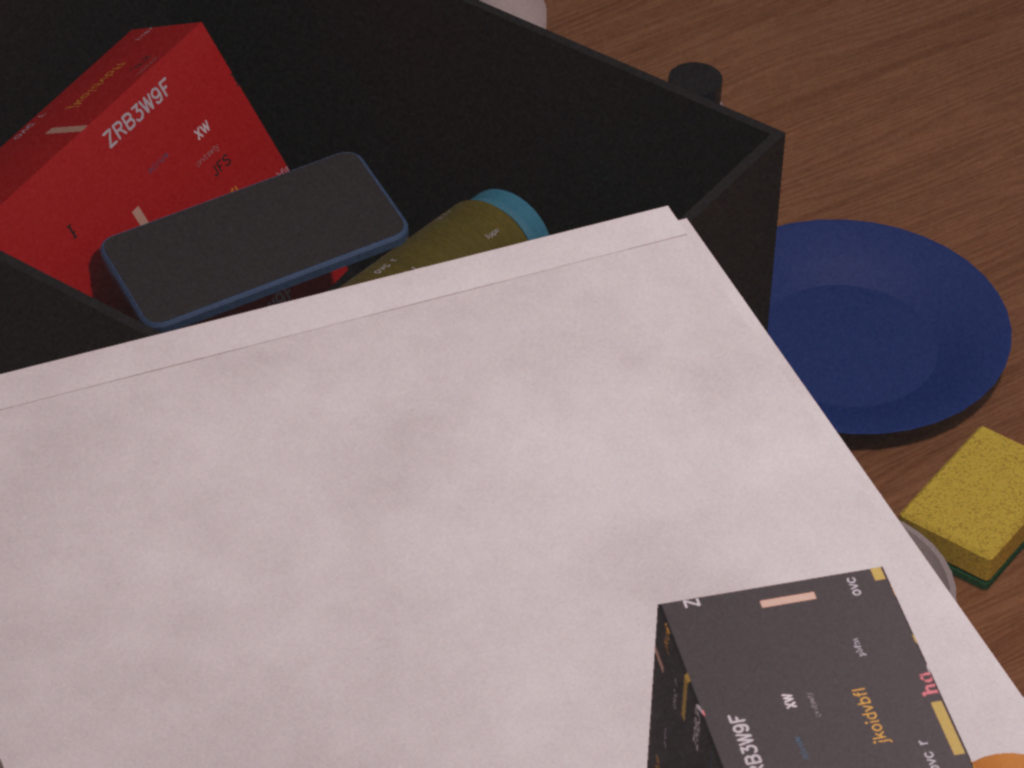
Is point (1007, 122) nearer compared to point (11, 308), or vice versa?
point (11, 308)

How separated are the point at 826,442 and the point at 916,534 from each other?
63.7 cm

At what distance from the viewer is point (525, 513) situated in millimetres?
976

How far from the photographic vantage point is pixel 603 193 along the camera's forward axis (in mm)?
1654

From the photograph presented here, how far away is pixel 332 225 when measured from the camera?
1604 millimetres

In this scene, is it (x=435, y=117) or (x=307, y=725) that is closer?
(x=307, y=725)

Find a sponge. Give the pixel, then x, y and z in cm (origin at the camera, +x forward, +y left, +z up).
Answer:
(975,508), at (164.4, -24.0, -6.4)

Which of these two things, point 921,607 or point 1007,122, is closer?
point 921,607

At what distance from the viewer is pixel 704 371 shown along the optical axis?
3.365 feet

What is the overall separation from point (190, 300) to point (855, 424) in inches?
14.68

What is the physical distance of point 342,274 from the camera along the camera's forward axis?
1.727m

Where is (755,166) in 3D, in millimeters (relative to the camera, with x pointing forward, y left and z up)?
(1544, -118, 106)

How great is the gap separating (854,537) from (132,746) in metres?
0.230

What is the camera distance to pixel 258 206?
161.3 cm

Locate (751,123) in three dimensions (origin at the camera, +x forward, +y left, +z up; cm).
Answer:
(156.3, -11.8, 12.8)

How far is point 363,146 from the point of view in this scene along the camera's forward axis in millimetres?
1749

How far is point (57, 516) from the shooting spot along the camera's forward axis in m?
0.973

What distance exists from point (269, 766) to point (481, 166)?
0.832 meters
